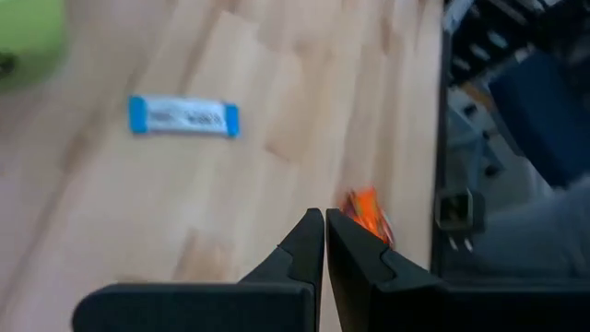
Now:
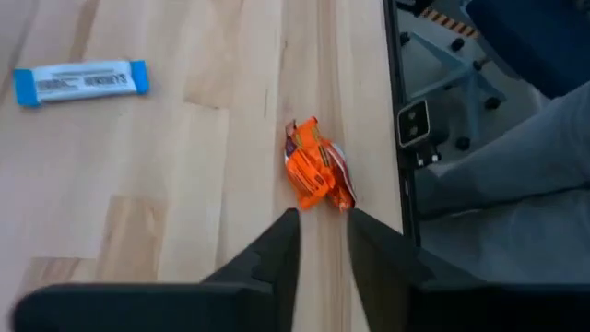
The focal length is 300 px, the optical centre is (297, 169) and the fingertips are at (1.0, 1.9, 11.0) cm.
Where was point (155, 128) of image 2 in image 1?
[236, 170]
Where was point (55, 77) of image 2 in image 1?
[165, 110]
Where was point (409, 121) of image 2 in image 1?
[451, 207]
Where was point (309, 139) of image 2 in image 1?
[368, 210]
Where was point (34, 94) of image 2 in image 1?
[145, 122]
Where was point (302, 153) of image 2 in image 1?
[361, 219]
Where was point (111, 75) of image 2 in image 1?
[209, 115]
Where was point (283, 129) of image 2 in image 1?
[343, 192]
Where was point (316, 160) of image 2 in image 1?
[372, 228]
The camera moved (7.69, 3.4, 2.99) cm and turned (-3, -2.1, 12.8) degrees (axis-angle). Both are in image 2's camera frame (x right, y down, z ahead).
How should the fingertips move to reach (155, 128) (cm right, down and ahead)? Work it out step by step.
Match in image 1: (236, 170)
Lens distortion: small
Without the rotation = (236, 170) rotated by (3, 2.1, -12.8) degrees = (247, 167)
Shift in x = 247 - 155 = 92 px
Pixels from centre = 247 - 297 = -50 px
Depth = (focal length · move right - pixels from centre · move ahead) / shift = (300 · 7.69 - (-50) · 2.99) / 92 = (2307 - (-149.5)) / 92 = 2456.5 / 92 = 26.7 cm
Right of the camera ≈ -12.8 cm
Down from the camera ≈ -3.6 cm
From the fingertips = (right, down, depth) - fingertips = (-12.8, -3.6, 26.7) - (1.0, 1.9, 11.0) = (-13.8, -5.5, 15.7) cm
Between the fingers? no
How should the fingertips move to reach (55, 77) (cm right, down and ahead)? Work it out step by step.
Match in image 1: (165, 110)
Lens distortion: small
Without the rotation = (165, 110) rotated by (3, 2.1, -12.8) degrees = (165, 124)
Shift in x = 165 - 55 = 110 px
Pixels from centre = 165 - 297 = -132 px
Depth = (focal length · move right - pixels from centre · move ahead) / shift = (300 · 7.69 - (-132) · 2.99) / 110 = (2307 - (-394.68)) / 110 = 2701.68 / 110 = 24.6 cm
Right of the camera ≈ -20.2 cm
Down from the camera ≈ -7.6 cm
From the fingertips = (right, down, depth) - fingertips = (-20.2, -7.6, 24.6) - (1.0, 1.9, 11.0) = (-21.2, -9.5, 13.6) cm
Between the fingers? no
